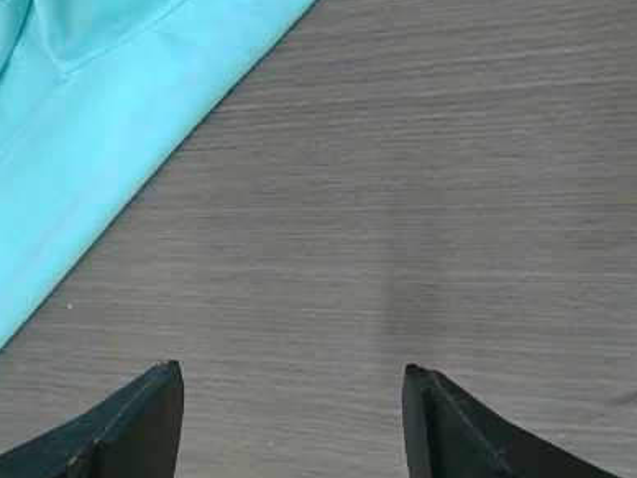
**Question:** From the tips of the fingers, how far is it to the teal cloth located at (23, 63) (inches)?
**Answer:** roughly 12.7 inches

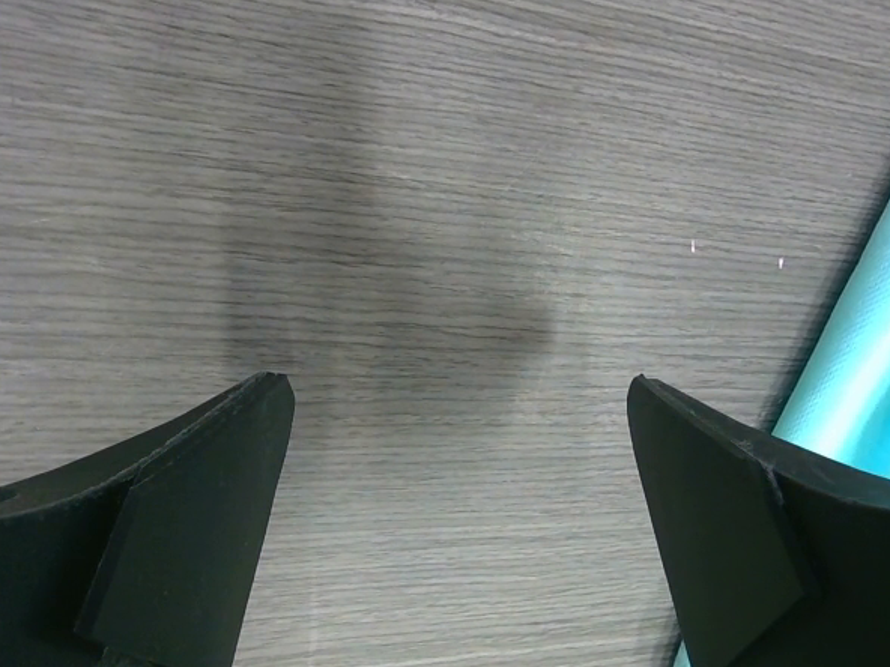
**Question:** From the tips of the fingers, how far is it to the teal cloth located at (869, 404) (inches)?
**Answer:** roughly 5.9 inches

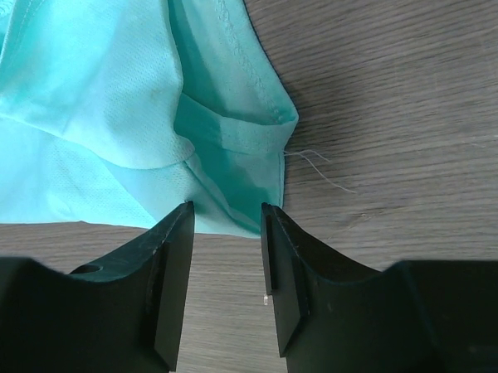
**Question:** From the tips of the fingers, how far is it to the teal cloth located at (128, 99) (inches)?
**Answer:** roughly 2.8 inches

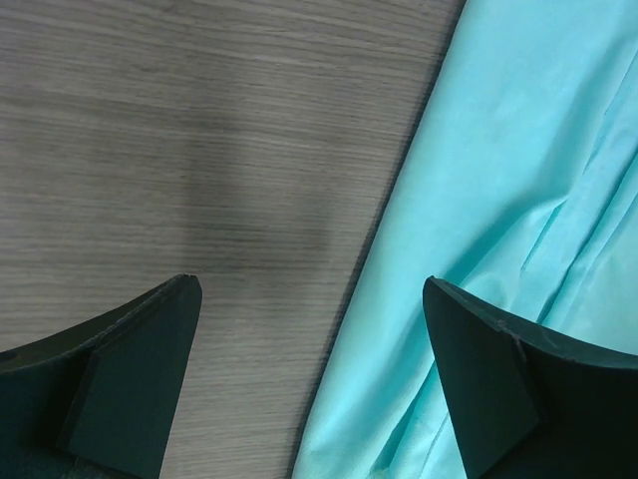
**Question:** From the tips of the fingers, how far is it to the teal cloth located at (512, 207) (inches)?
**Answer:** roughly 5.3 inches

